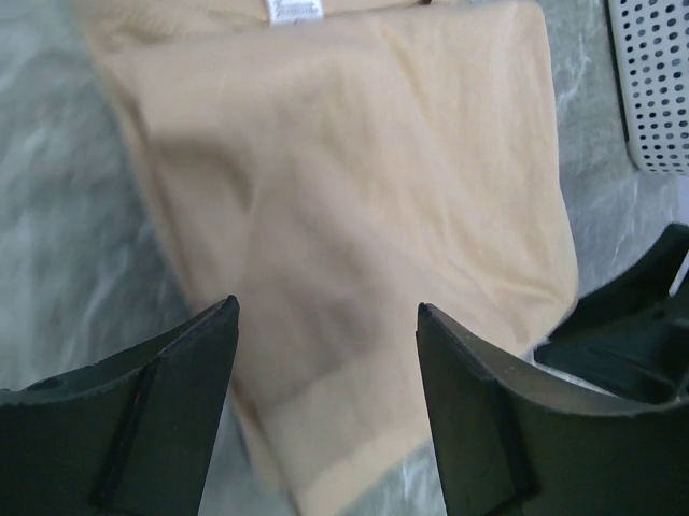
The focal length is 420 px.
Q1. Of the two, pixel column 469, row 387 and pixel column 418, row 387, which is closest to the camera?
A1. pixel column 469, row 387

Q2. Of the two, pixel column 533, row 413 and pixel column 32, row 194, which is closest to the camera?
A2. pixel column 533, row 413

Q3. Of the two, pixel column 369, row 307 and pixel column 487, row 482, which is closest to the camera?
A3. pixel column 487, row 482

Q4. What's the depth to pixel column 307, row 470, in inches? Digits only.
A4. 7.0

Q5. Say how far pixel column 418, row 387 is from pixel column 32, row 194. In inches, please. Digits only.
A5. 6.8

